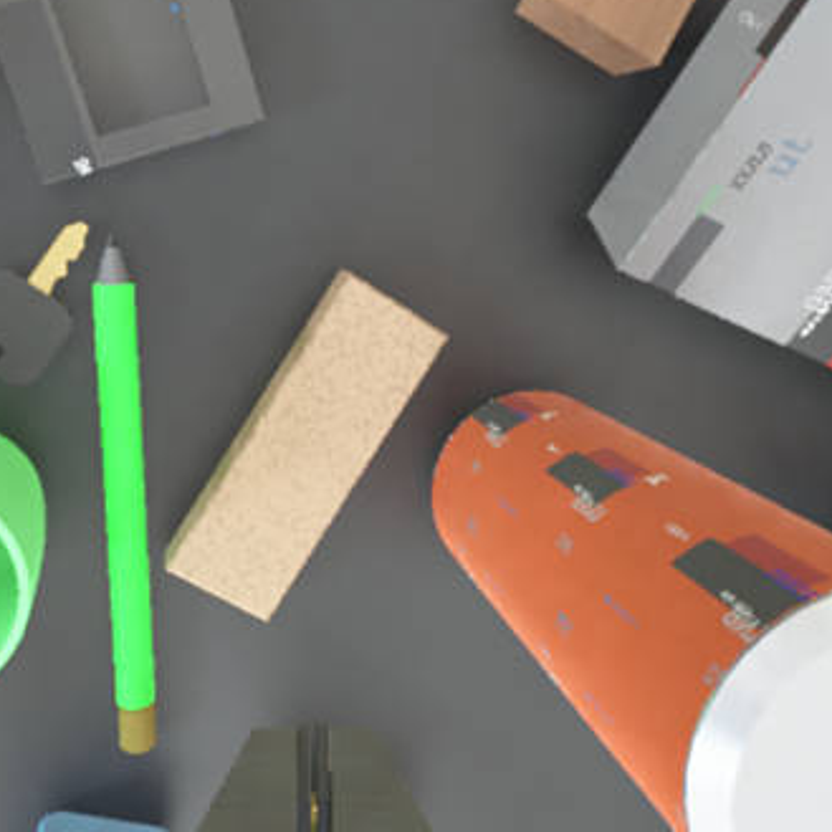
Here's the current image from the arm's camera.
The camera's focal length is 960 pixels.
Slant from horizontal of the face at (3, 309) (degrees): 0
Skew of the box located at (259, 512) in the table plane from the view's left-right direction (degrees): 56
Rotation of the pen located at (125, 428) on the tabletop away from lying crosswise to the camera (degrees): 89
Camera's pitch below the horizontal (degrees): 70
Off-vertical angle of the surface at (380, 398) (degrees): 90
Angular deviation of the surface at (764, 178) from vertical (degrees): 66
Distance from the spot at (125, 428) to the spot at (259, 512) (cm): 3.8
